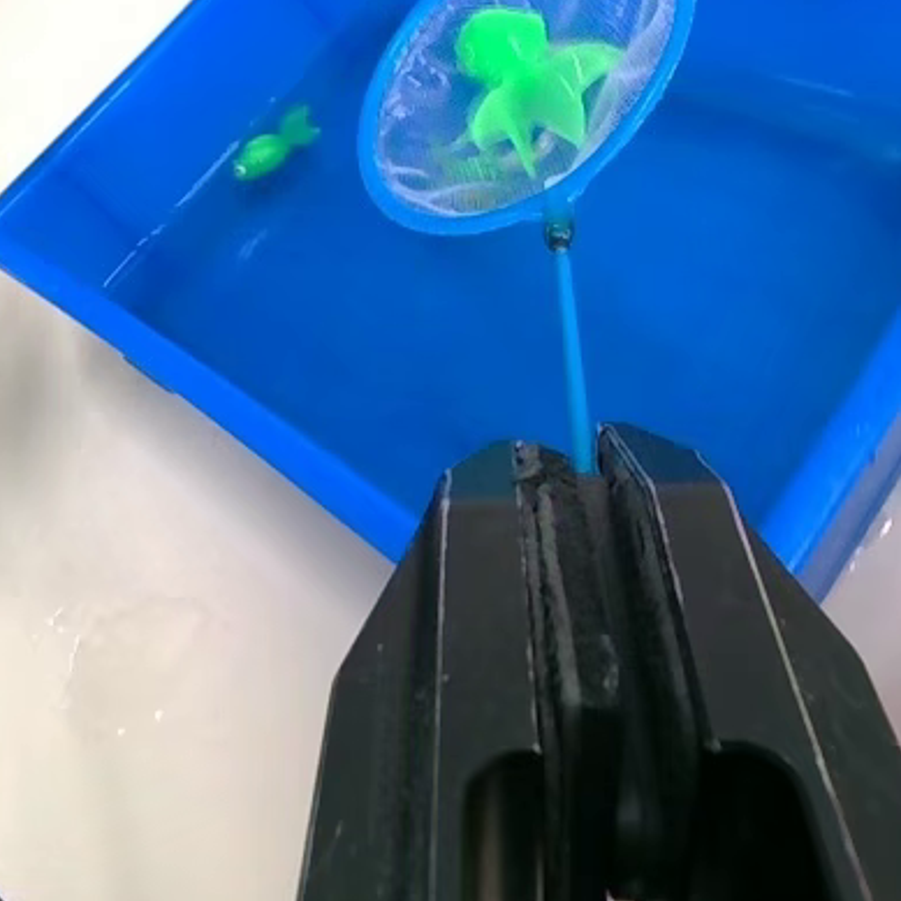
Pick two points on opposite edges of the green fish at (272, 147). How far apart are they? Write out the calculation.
Real size ~ 3.8 cm
Endpoints: (234, 177), (308, 120)
Apparent size = sqrt((308 - 234)**2 + (177 - 120)**2) = 93 px
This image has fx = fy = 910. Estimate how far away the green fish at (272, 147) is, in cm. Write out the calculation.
Depth = focal length * real size / apparent size = 910 * 3.8 / 93 = 37.2 cm
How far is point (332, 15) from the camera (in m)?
0.361
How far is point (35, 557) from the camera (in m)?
0.334
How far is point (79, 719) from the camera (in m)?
0.289
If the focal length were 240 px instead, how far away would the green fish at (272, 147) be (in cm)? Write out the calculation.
Depth = focal length * real size / apparent size = 240 * 3.8 / 93 = 9.8 cm
